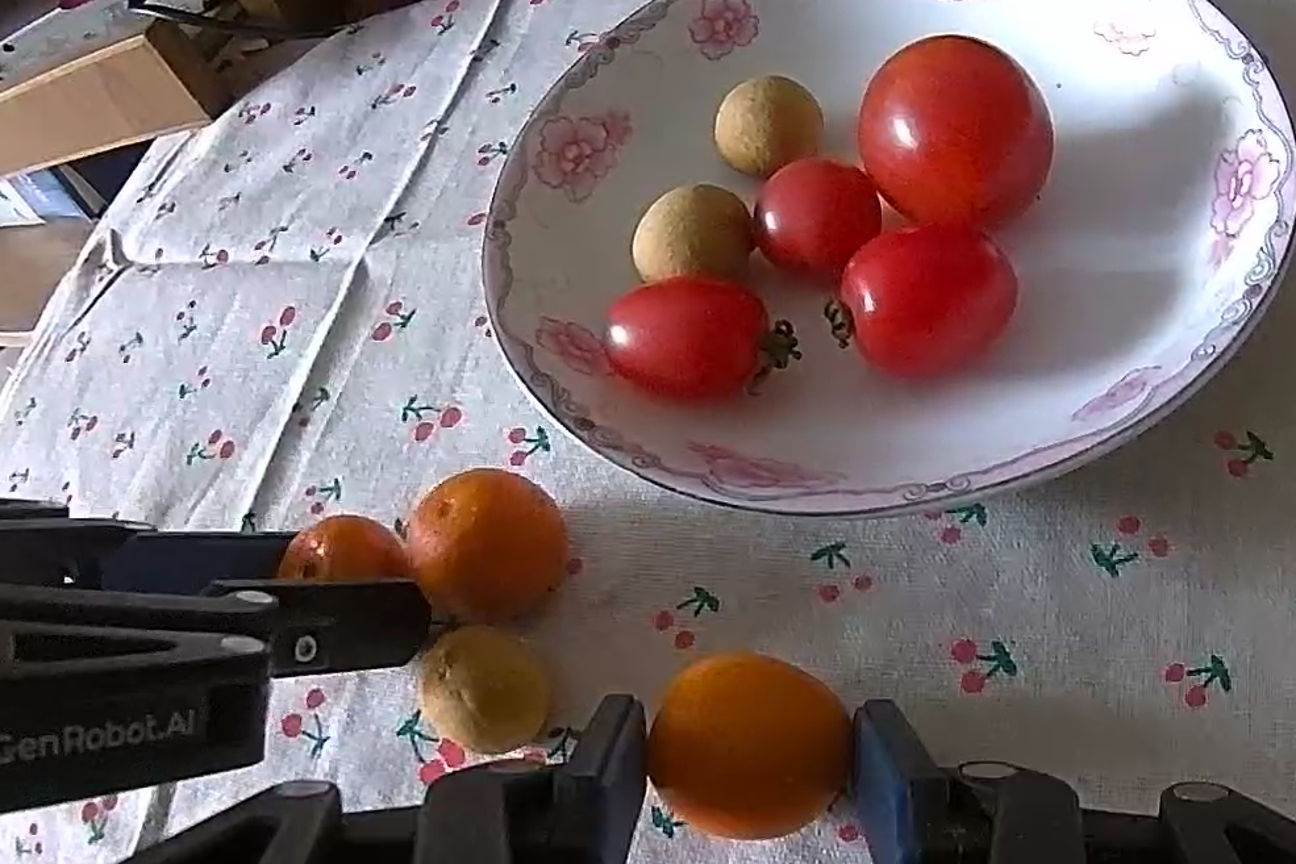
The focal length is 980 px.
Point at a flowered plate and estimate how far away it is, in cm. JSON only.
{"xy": [1132, 17], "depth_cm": 20.7}
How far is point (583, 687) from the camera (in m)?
0.193
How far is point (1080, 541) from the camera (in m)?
0.179
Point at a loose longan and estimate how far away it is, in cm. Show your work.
Pixel: (483, 684)
Edge pixels: (417, 690), (553, 690)
Size in pixels = 553 - 417 = 136 px
Physical size: about 2.6 cm
Depth = focal length * physical size / size in pixels = 980 * 2.6 / 136 = 18.7 cm
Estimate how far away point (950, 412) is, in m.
0.189
